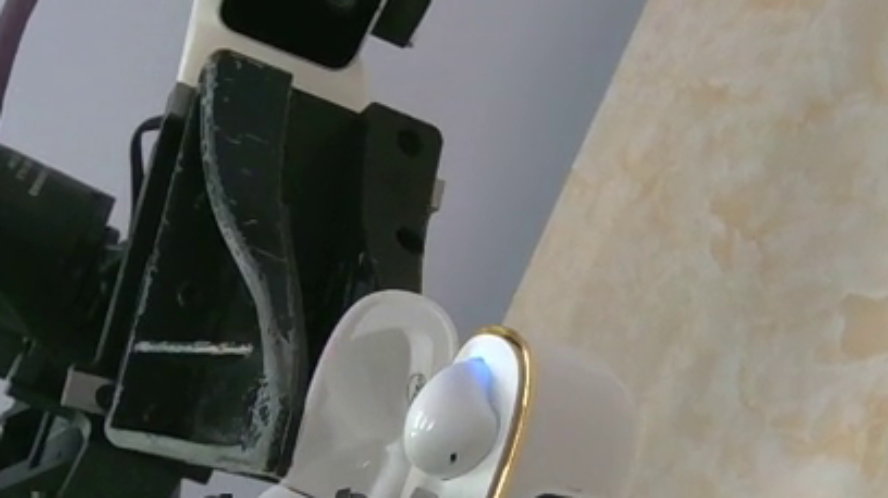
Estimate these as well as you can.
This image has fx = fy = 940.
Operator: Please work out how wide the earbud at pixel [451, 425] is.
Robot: 1.5 centimetres
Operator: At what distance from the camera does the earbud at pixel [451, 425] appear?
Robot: 14.1 centimetres
